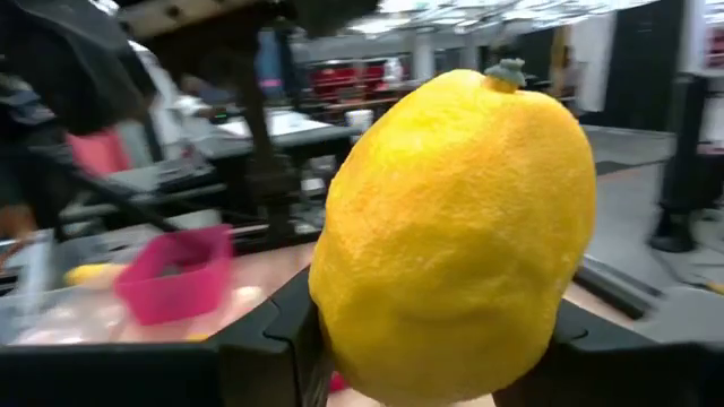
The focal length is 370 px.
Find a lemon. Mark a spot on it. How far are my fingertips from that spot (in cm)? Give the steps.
Where the fingertips would meet: pixel (404, 267), depth ≈ 10.9 cm
Lemon: pixel (456, 236), depth ≈ 5.5 cm
Forward = object depth − fingertip depth = 5.5 − 10.9 = -5.4 cm
Right of the fingertips ≈ 0.3 cm
Down from the fingertips ≈ -1.4 cm
Total distance = √(forward² + right² + down²) = √((-5.4)² + 0.3² + (-1.4)²) = 5.6 cm
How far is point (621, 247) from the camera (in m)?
2.456
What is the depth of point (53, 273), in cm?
57.3
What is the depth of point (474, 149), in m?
0.056
